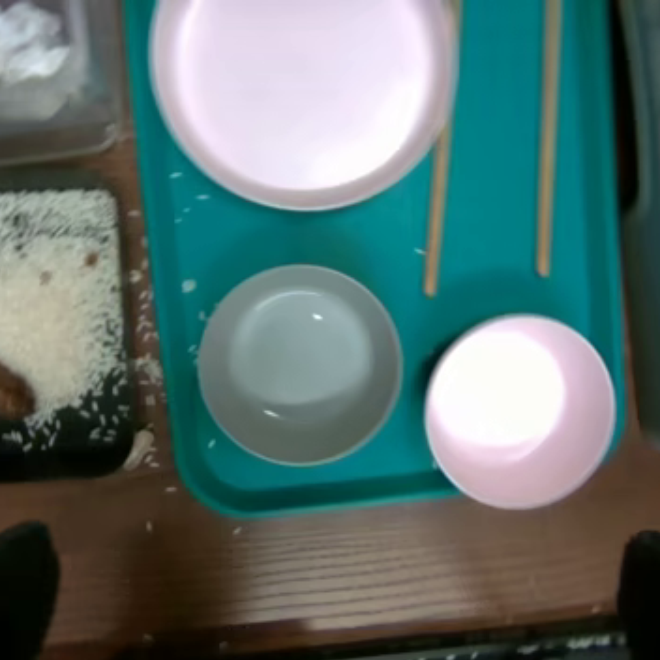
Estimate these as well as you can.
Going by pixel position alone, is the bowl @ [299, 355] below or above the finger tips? above
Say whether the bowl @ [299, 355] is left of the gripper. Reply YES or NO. YES
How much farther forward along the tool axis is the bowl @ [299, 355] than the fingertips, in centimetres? 29 cm
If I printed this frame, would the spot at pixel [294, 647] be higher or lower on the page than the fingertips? lower
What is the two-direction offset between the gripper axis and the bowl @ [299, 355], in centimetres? left: 3 cm, down: 11 cm
